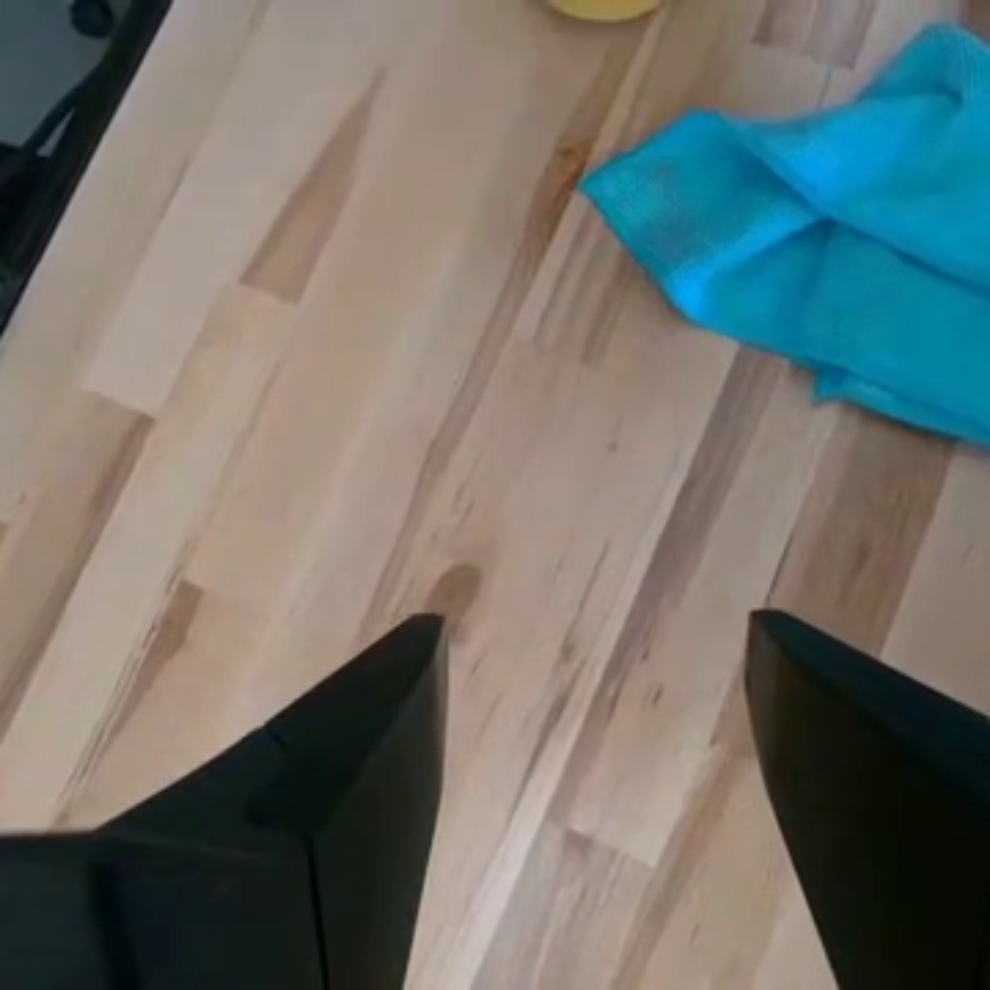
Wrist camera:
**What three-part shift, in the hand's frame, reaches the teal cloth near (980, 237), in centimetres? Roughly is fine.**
15 cm right; 3 cm up; 23 cm forward

